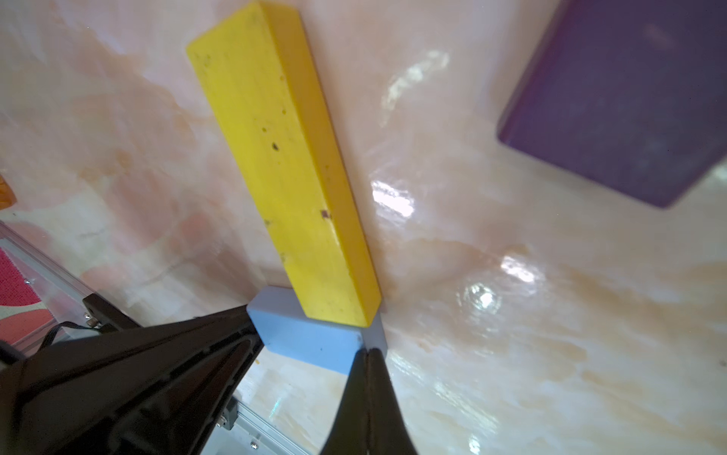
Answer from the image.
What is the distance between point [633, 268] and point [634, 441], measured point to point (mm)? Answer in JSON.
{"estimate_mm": 67}
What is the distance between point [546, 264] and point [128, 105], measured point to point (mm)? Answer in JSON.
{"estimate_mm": 165}
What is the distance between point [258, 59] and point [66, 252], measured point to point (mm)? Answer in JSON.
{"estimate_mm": 328}
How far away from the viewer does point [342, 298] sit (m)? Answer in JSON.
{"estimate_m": 0.088}
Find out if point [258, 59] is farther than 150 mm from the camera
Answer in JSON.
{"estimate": false}
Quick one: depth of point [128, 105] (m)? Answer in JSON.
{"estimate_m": 0.107}
